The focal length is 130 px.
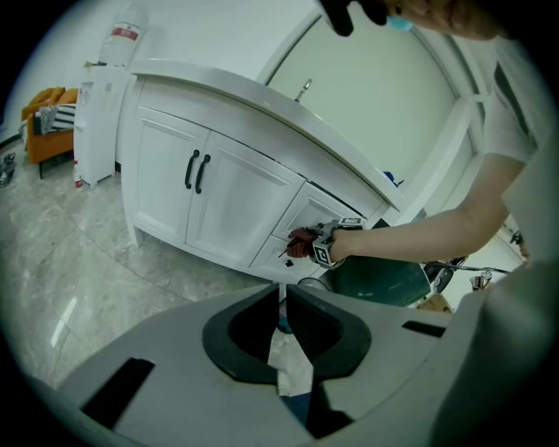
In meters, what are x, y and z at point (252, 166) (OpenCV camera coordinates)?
(-0.075, -0.147, 0.327)

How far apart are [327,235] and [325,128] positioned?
25.8 cm

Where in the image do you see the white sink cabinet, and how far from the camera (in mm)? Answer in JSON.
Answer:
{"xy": [219, 180], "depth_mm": 342}

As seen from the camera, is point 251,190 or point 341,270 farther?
point 341,270

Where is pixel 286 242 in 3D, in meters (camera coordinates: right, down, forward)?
(0.021, 0.073, 0.476)

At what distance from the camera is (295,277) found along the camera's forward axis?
0.61 metres

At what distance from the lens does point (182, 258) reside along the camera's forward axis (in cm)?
58.3

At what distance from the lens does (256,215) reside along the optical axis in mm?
410

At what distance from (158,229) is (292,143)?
0.58 metres

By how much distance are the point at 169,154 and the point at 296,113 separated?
1.174 ft

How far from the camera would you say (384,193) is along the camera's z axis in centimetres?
33.2

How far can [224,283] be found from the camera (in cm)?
61.6

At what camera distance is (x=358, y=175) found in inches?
13.49

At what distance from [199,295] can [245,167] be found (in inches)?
23.93

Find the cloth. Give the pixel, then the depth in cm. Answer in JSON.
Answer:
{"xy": [299, 244], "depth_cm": 42.7}

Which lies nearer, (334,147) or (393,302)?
(334,147)

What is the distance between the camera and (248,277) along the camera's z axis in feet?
2.29

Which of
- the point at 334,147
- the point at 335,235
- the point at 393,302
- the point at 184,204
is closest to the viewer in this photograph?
the point at 334,147

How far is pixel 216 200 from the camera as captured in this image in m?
0.38
